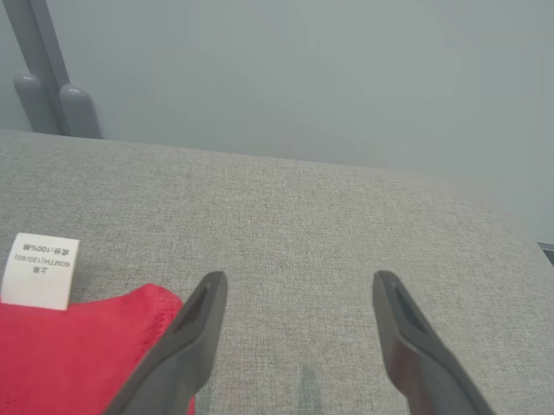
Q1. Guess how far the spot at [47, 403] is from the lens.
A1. Roughly 13.0 cm.

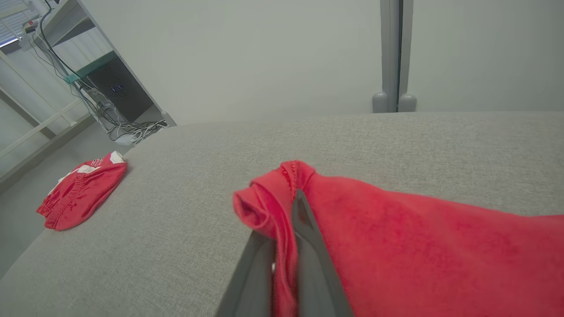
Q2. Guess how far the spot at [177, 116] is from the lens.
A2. Roughly 103.1 cm.

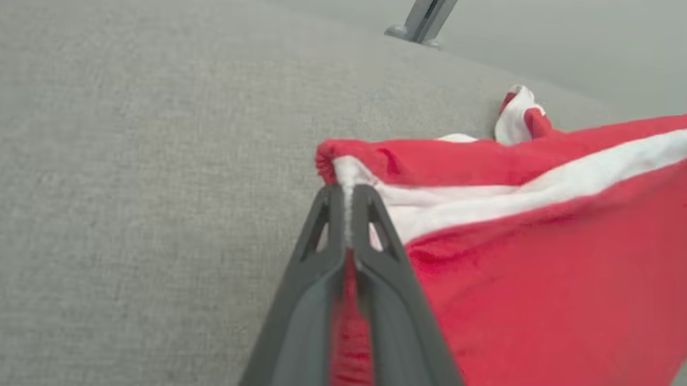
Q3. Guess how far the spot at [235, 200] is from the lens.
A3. Roughly 20.7 cm.

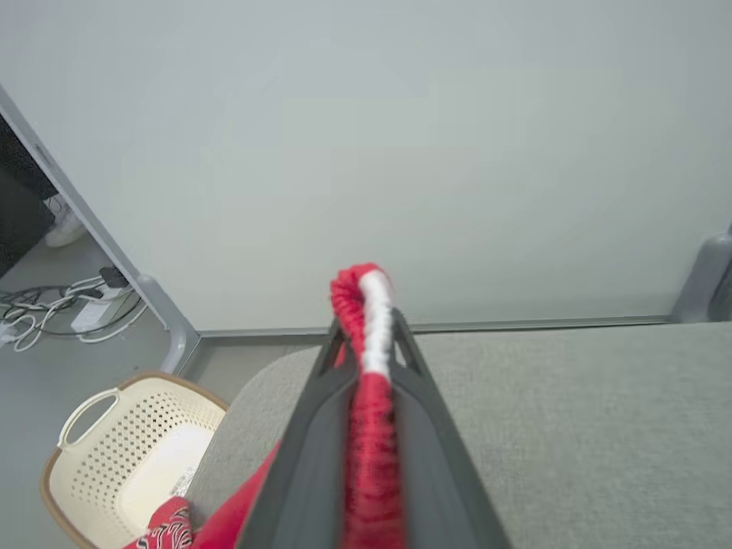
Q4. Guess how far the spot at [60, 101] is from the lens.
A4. Roughly 50.4 cm.

